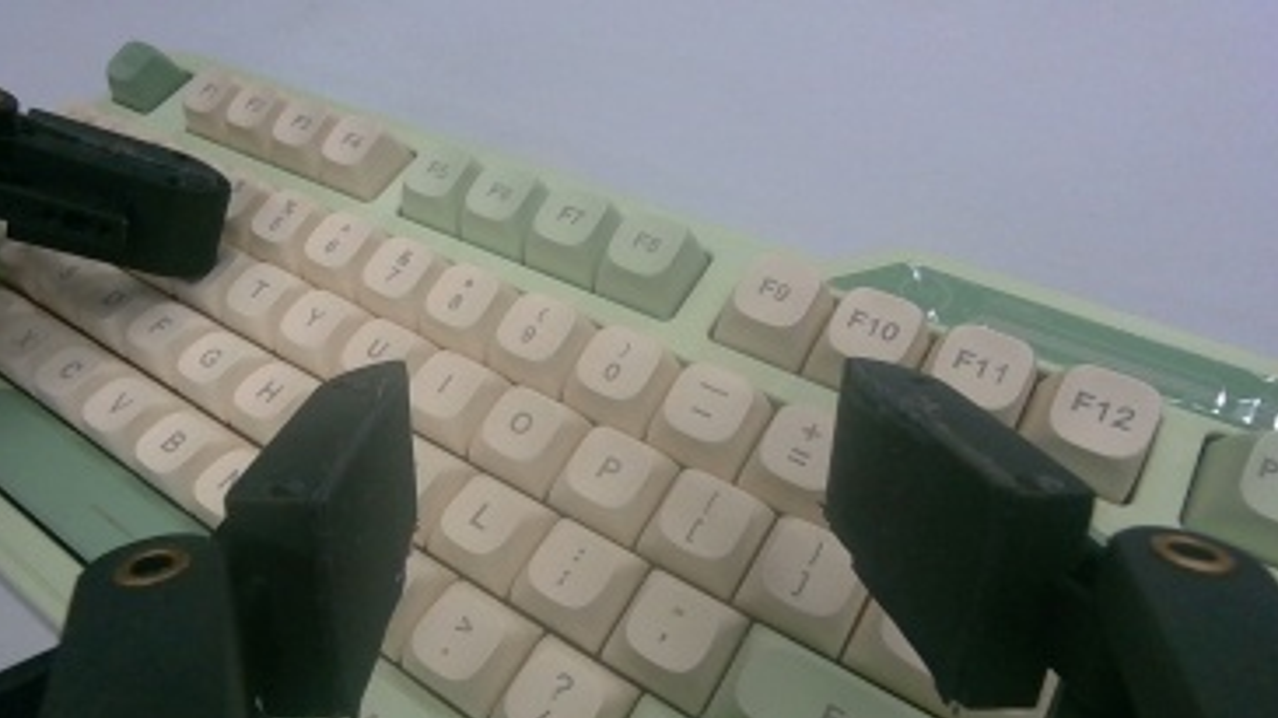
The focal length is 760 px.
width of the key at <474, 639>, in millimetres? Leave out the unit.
17
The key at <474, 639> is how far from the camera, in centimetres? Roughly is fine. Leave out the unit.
12
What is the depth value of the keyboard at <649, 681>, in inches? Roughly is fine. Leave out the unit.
5
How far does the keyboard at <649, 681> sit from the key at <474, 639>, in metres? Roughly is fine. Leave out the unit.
0.03
